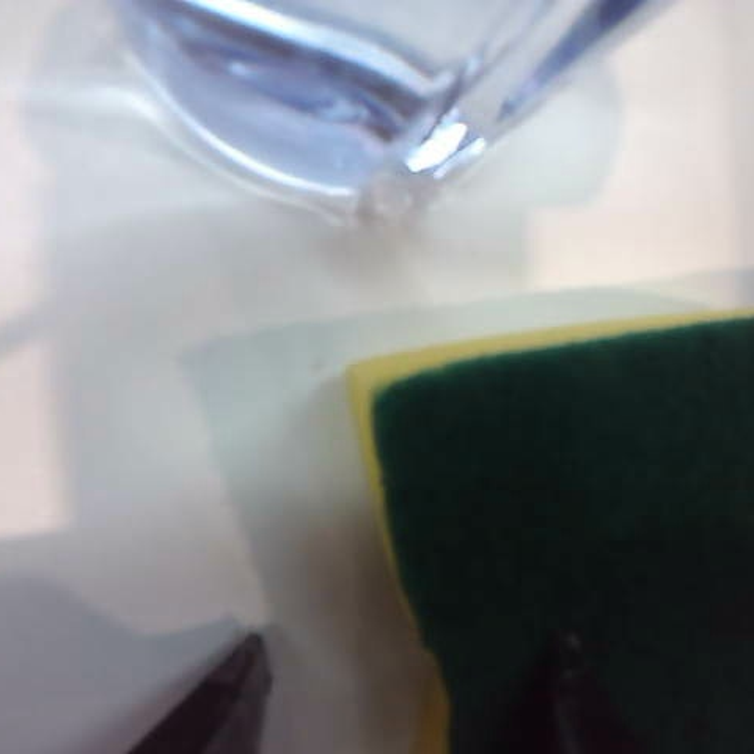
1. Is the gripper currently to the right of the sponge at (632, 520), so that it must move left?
nope
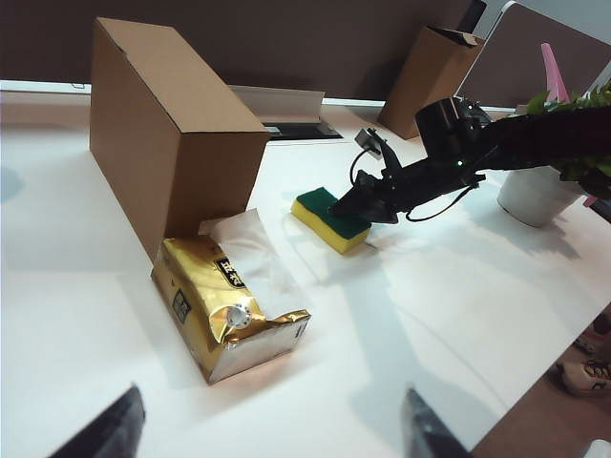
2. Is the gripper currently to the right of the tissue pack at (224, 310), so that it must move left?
yep
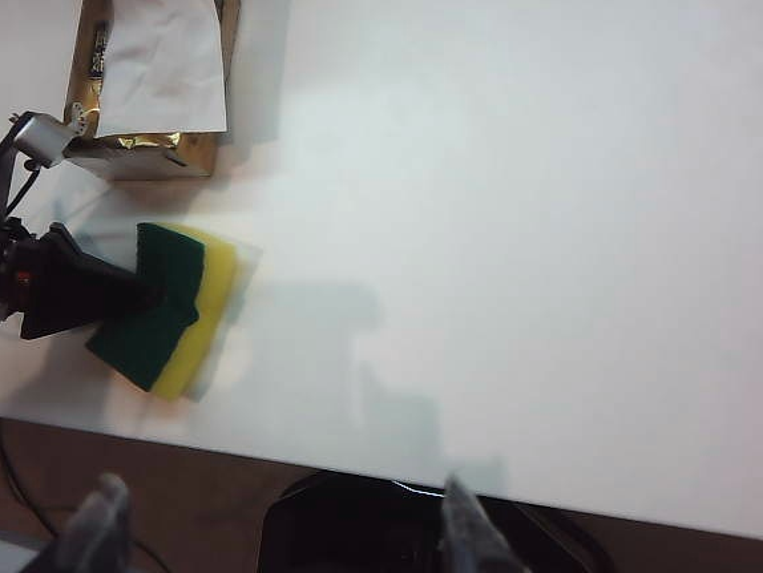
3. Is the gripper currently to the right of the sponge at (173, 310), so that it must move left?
yep
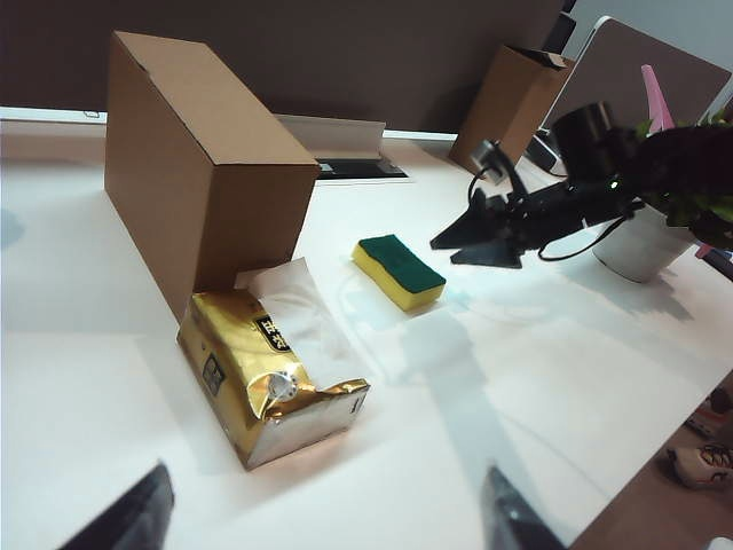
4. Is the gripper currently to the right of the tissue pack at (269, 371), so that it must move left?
yep
